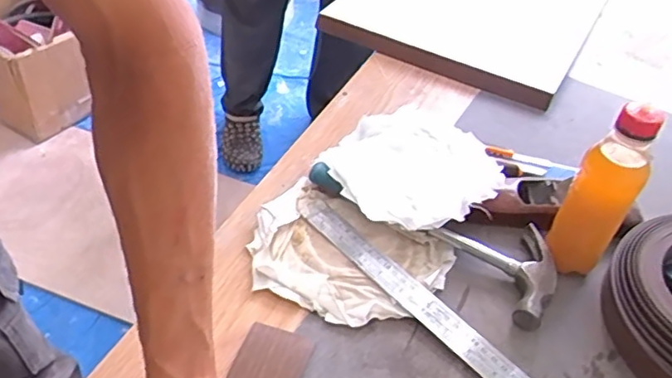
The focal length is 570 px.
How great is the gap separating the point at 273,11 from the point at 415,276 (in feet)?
3.205

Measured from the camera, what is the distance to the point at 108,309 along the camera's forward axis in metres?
1.170

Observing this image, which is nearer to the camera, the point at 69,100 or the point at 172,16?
the point at 172,16

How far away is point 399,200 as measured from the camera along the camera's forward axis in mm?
552

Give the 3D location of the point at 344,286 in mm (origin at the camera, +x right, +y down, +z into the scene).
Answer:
(8, 86, 508)

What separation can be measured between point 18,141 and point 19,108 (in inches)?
4.19

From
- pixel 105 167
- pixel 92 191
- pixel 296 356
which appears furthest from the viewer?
pixel 92 191

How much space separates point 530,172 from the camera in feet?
2.117

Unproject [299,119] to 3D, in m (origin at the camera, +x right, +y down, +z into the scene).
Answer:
(-0.105, -0.202, 1.677)

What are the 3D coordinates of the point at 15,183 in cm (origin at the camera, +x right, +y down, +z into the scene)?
(-79.4, -1.3, 142.3)

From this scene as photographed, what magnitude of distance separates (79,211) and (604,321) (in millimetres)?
1188

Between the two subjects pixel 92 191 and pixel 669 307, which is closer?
pixel 669 307

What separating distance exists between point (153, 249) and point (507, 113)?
543 millimetres

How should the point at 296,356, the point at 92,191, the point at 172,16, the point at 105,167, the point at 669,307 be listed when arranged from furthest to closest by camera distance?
the point at 92,191 → the point at 669,307 → the point at 296,356 → the point at 105,167 → the point at 172,16

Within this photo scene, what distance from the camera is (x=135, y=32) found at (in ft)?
0.948

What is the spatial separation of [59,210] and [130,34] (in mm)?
1209

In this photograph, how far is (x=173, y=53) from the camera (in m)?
0.304

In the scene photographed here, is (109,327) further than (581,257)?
Yes

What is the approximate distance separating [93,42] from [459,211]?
0.351 metres

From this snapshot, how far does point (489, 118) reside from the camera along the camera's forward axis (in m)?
0.760

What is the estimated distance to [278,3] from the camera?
4.356 feet

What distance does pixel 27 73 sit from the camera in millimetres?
1373

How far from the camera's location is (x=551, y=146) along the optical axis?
71.4cm
